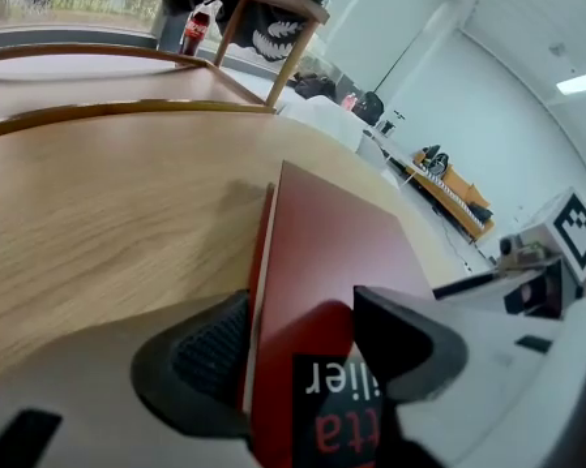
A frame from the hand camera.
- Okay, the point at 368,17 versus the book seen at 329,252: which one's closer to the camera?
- the book seen at 329,252
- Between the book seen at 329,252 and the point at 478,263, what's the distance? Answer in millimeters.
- 3464 mm
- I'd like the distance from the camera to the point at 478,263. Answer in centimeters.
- 226.6 cm
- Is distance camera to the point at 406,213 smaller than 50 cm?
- yep
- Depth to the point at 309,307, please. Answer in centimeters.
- 10.2 cm
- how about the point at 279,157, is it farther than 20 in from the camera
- nope
